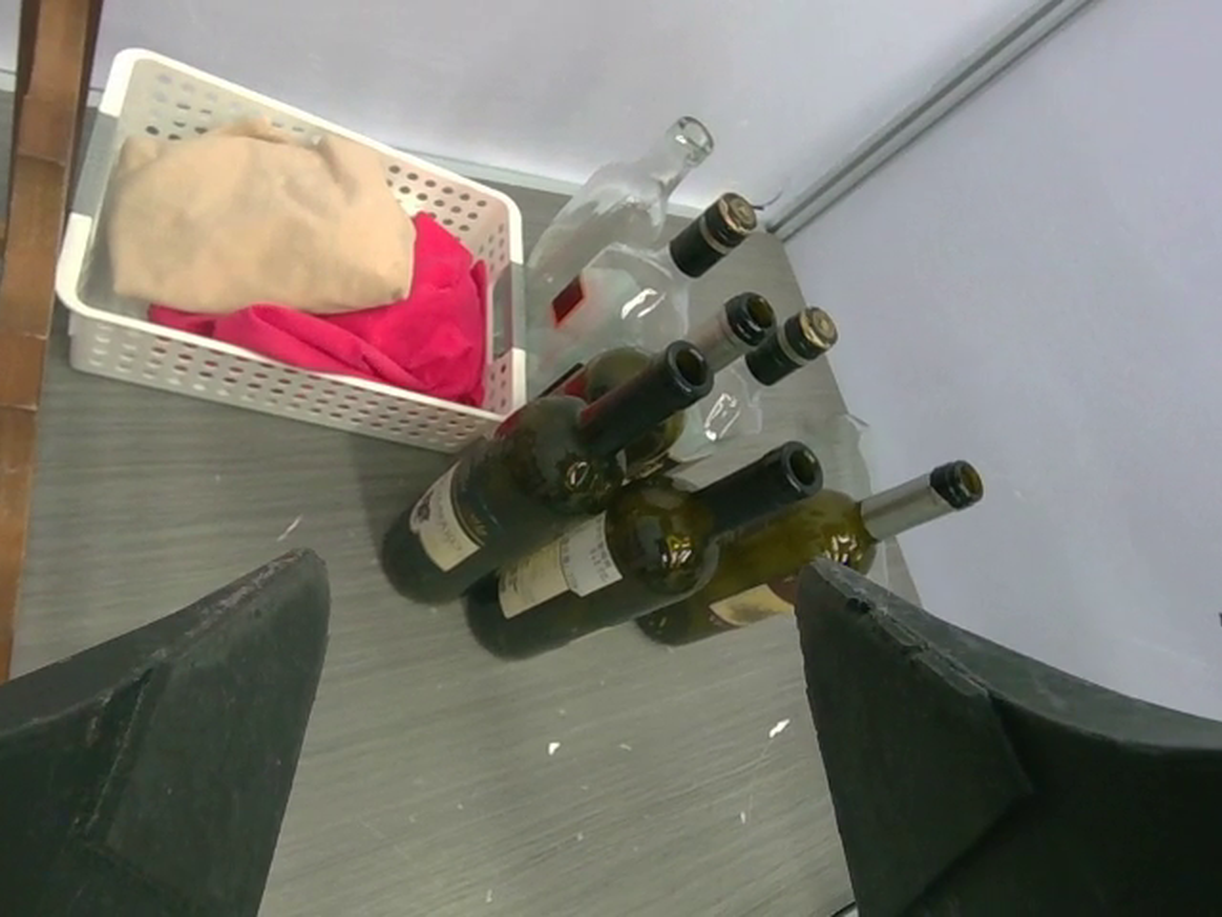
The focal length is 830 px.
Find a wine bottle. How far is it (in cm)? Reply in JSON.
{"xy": [535, 476], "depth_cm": 43.6}
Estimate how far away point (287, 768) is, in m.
0.128
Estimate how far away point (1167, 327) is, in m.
0.737
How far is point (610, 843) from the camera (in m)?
0.590
